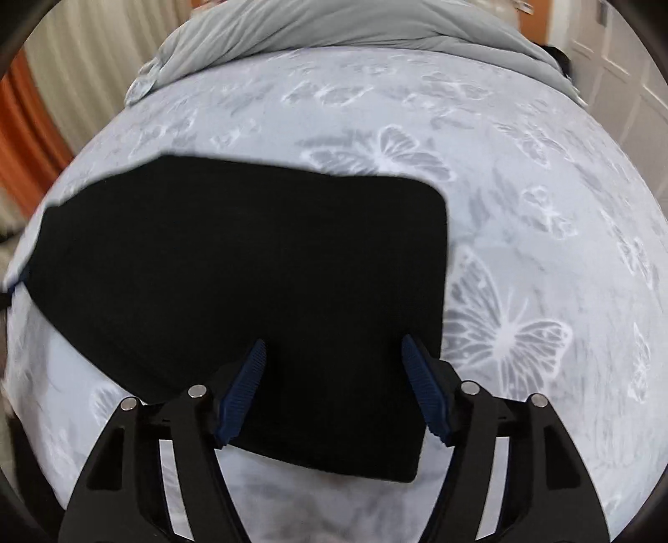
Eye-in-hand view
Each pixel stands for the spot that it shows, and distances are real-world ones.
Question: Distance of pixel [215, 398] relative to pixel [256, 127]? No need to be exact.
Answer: 0.31 m.

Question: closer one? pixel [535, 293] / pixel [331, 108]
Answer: Pixel [535, 293].

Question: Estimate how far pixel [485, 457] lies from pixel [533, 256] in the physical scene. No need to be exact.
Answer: 0.18 m.

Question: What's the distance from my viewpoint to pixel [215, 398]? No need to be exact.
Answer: 0.07 m.

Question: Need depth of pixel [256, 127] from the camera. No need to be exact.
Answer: 0.28 m.

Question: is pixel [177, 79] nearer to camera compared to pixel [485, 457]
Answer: No.

